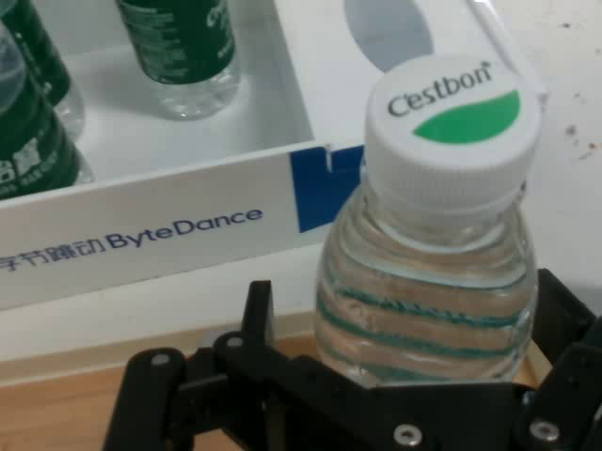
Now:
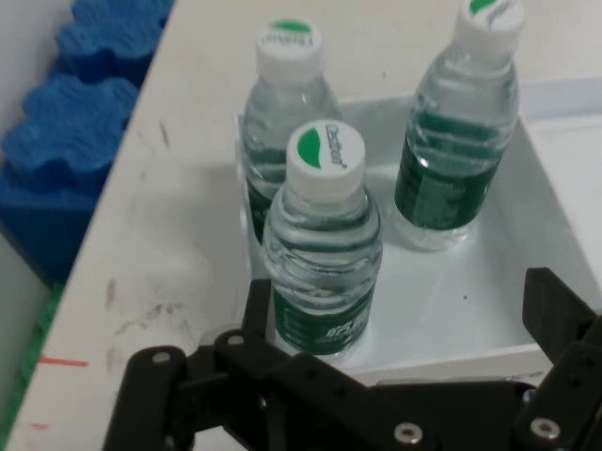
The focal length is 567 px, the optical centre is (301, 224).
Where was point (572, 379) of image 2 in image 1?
on the gripper
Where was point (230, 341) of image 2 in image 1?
on the gripper
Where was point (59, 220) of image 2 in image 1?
out of view
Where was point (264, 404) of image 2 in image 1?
on the gripper
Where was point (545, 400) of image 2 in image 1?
on the gripper
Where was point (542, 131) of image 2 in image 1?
out of view
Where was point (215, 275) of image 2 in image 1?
out of view
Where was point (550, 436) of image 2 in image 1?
on the gripper
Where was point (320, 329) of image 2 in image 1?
out of view
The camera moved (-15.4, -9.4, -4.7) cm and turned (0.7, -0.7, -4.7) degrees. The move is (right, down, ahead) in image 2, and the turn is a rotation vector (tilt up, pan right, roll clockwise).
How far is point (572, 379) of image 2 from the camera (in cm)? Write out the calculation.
In image 1: it moves with the camera, so can't triangulate
Depth by eye ≈ 10.8 cm
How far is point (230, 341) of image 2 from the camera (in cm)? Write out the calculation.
In image 1: it moves with the camera, so can't triangulate
Depth by eye ≈ 13.6 cm
